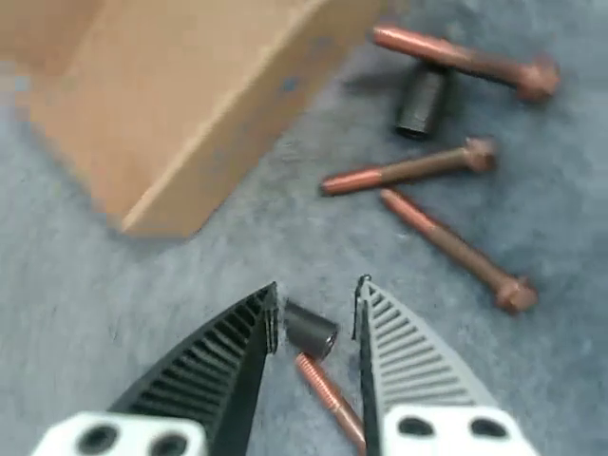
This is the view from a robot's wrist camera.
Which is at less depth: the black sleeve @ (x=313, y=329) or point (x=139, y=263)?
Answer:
black sleeve @ (x=313, y=329)
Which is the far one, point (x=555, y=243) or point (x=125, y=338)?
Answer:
point (x=125, y=338)
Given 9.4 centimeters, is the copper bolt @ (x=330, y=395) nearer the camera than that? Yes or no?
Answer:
no
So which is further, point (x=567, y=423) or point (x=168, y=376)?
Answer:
point (x=567, y=423)
